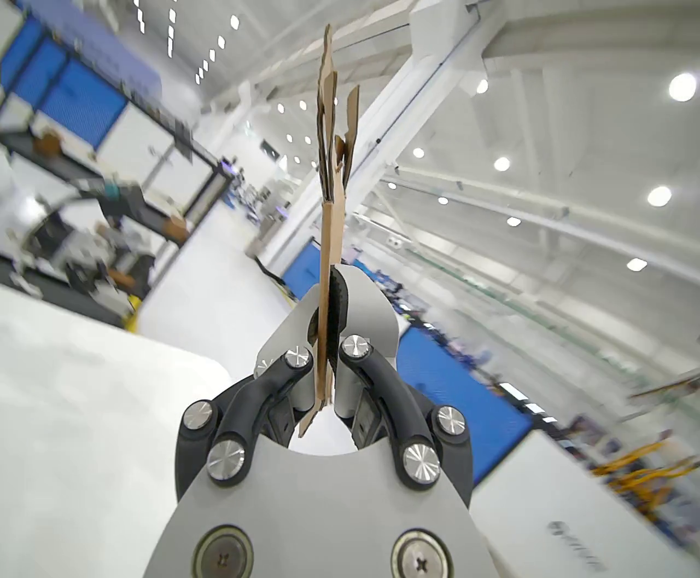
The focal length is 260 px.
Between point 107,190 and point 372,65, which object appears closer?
point 107,190

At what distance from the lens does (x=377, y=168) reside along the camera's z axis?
3561 millimetres

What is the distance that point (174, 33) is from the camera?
4452mm

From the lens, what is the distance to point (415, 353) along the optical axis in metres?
2.901

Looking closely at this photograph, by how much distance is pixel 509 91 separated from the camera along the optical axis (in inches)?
119.23

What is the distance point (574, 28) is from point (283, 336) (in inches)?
163.86

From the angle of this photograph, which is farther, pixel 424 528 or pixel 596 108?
pixel 596 108

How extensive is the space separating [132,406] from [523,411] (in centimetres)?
277.4

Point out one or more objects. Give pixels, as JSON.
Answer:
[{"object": "cardboard", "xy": [325, 286]}]

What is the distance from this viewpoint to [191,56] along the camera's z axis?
4827mm

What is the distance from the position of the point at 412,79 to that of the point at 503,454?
4083 millimetres

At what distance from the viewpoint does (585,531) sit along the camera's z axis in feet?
5.209

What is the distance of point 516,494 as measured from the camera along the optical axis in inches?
76.24

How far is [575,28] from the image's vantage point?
2.250m

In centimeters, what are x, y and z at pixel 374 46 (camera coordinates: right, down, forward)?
(57.2, -335.6, 358.5)

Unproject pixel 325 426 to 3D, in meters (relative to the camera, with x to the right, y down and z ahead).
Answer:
(-0.085, 1.137, 2.006)

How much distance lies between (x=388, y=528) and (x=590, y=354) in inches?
168.76

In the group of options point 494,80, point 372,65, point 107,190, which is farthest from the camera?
point 372,65
